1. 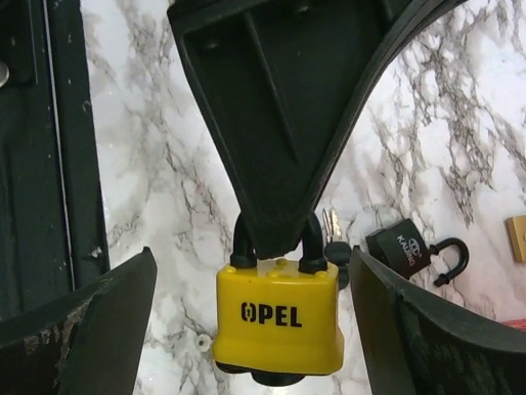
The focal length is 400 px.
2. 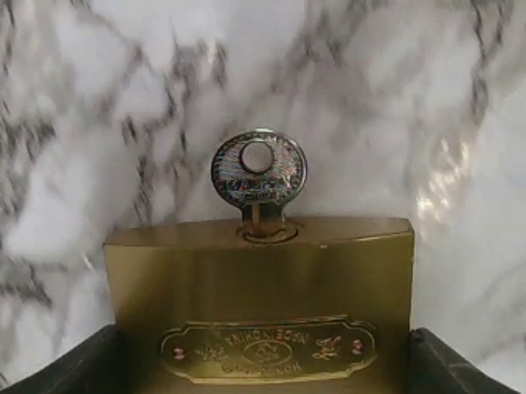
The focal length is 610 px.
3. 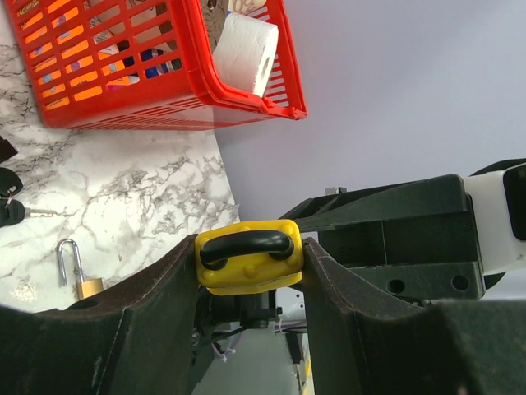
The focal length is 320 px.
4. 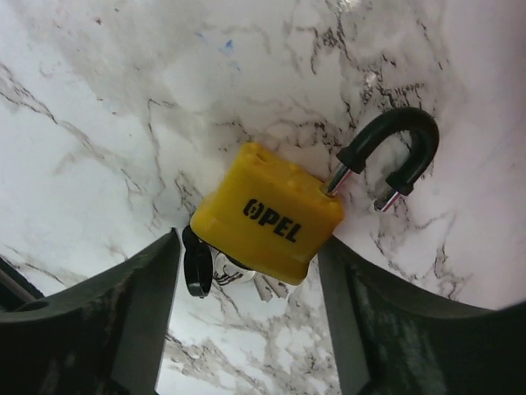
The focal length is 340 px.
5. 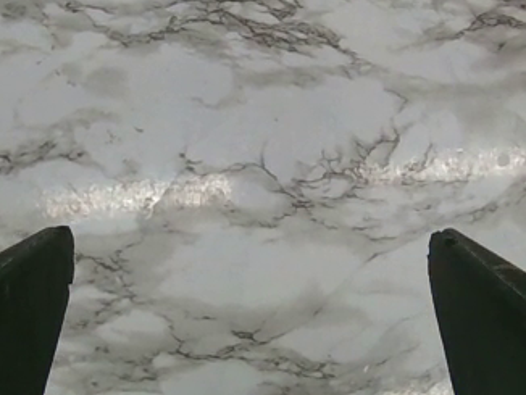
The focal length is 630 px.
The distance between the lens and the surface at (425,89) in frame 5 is 43.6 cm.
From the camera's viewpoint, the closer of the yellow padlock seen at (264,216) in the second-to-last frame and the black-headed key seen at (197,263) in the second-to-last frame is the yellow padlock.
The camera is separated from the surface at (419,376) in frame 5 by 41.6 cm.
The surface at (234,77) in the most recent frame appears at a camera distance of 42.6 cm.
